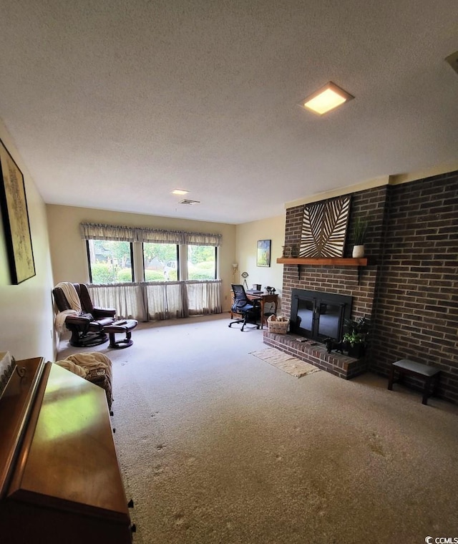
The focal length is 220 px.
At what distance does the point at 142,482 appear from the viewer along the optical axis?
145 centimetres

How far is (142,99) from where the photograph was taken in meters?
1.37

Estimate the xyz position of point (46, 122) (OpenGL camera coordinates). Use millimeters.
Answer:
(-1314, 1073, -1608)

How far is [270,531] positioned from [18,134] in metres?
3.14

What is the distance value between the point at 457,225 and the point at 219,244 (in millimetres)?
4606

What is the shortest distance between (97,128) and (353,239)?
3065 millimetres

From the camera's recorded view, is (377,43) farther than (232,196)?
No

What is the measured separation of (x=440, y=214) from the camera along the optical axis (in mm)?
2396

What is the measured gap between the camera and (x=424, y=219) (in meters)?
2.51

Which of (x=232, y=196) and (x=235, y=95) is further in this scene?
(x=232, y=196)

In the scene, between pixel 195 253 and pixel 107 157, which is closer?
pixel 107 157

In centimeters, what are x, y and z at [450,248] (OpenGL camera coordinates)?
(231, 25, -234)

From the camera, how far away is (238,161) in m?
2.23

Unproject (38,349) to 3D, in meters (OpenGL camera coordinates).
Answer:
(-1.70, -0.69, -1.99)

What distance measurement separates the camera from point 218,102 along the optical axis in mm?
1382

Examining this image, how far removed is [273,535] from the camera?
118cm

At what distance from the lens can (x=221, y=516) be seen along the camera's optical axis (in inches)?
49.8

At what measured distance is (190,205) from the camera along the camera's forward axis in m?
4.20

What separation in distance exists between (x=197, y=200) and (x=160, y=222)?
1911 millimetres

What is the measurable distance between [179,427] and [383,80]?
2779 mm

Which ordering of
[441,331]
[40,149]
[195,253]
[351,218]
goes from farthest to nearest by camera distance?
[195,253] → [351,218] → [441,331] → [40,149]

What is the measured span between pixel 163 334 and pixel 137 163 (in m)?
3.14

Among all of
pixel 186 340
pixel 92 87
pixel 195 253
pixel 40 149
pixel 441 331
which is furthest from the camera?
pixel 195 253
